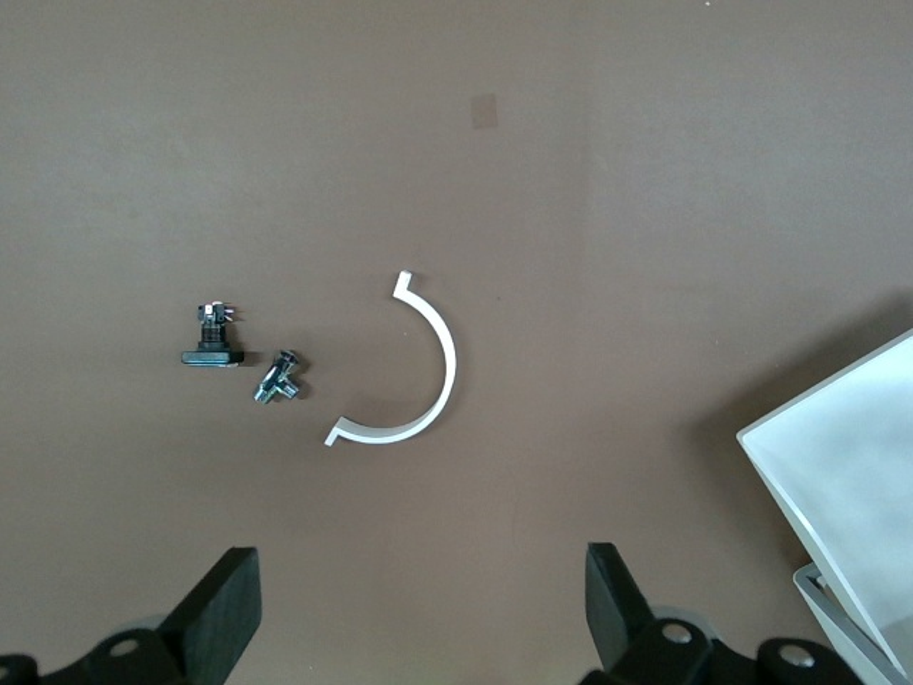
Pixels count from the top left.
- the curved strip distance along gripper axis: 405 mm
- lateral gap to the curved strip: left 108 mm
